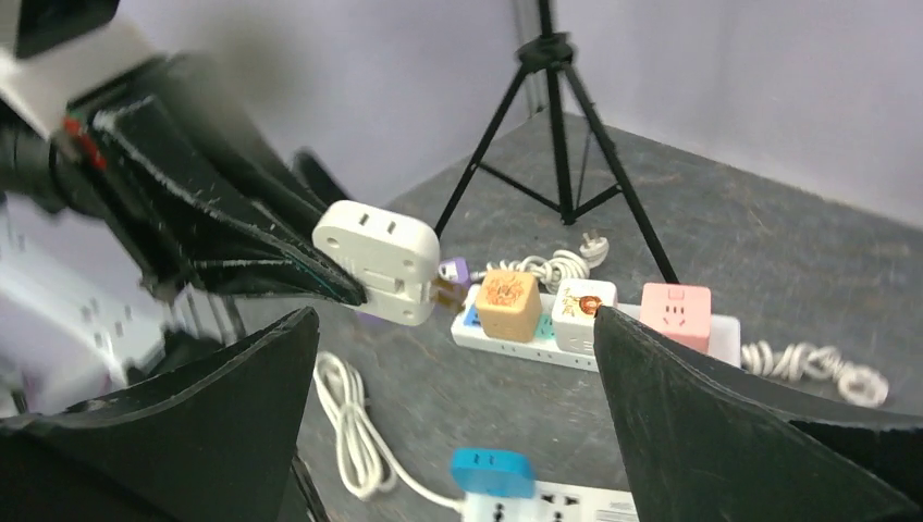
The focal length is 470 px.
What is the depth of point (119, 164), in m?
0.178
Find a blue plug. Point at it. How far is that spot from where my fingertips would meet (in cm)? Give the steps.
Where the fingertips would meet: pixel (455, 316), depth ≈ 14.9 cm
Blue plug: pixel (491, 472), depth ≈ 36.6 cm
Forward = object depth - fingertip depth = 36.6 - 14.9 = 21.7 cm
Right of the fingertips ≈ 2.6 cm
Down from the fingertips ≈ 14.7 cm
Straight-line distance = sqrt(forward^2 + right^2 + down^2) = sqrt(21.7^2 + 2.6^2 + 14.7^2) = 26.3 cm
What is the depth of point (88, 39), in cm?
18.1
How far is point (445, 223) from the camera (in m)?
0.685
